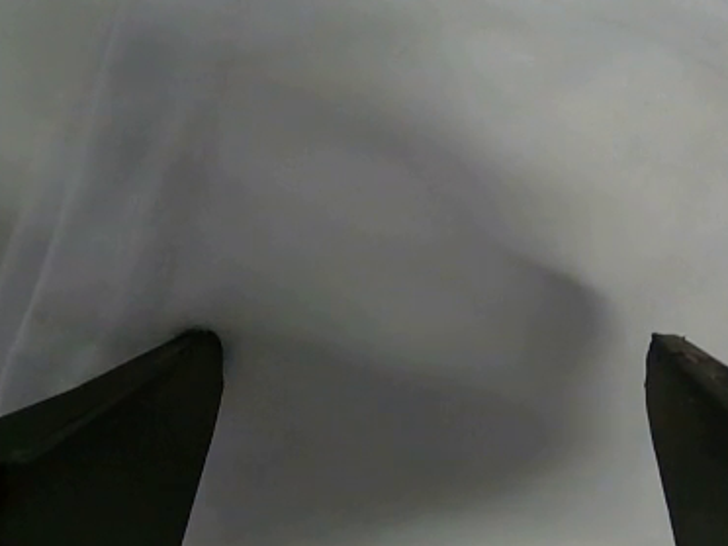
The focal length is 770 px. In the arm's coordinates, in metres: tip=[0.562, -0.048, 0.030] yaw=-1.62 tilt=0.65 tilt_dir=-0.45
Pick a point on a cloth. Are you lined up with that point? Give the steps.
Cloth: pixel (421, 130)
Spot straight below the gripper: (414, 326)
Gap right in the picture ≈ 0.002 m
Gap up in the picture ≈ 0.041 m
Picture right, in the arm's axes = (cos(yaw), sin(yaw)) = (cos(-1.62), sin(-1.62)) = (-0.049, -0.999)
Picture up, in the arm's axes = (-sin(yaw), cos(yaw)) = (0.999, -0.049)
Move = gap right · picture right + gap up · picture up = 0.002 · (-0.049, -0.999) + 0.041 · (0.999, -0.049) = (0.041, -0.004) m
Goal = tip + move = (0.562, -0.048) + (0.041, -0.004) = (0.603, -0.052) m
Distance to move = √(0.041² + (-0.004)²) = 0.041 m
Lined up (within 0.02 m)? 0.041 ≥ 0.02, so no
